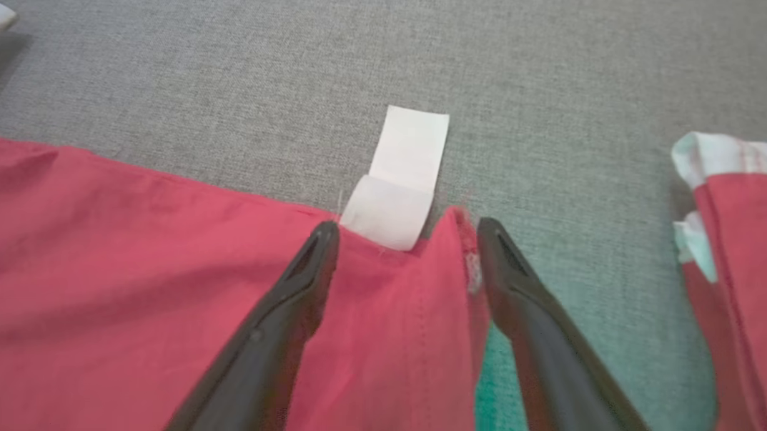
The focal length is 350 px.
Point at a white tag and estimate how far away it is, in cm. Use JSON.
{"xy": [387, 208], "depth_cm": 12.2}
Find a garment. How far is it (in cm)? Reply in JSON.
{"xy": [114, 260], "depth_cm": 11.9}
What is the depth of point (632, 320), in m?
0.115
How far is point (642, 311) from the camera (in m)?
0.116
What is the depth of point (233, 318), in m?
0.117
